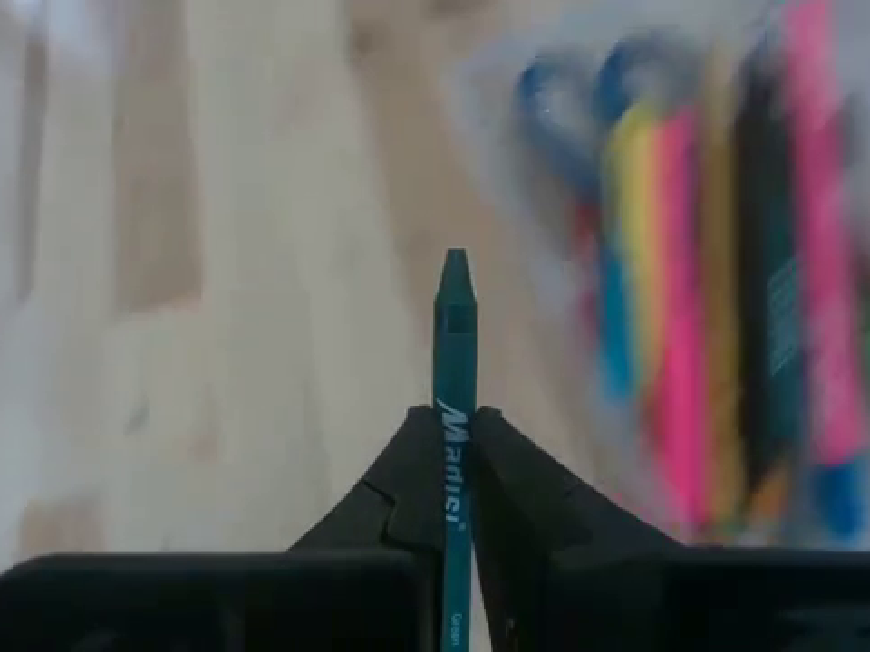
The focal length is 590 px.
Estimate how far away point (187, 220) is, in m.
0.278
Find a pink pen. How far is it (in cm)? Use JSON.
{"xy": [814, 98], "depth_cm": 18.7}
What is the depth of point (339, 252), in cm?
25.2
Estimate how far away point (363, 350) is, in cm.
23.3
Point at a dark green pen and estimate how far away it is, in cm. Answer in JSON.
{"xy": [455, 306], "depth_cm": 10.4}
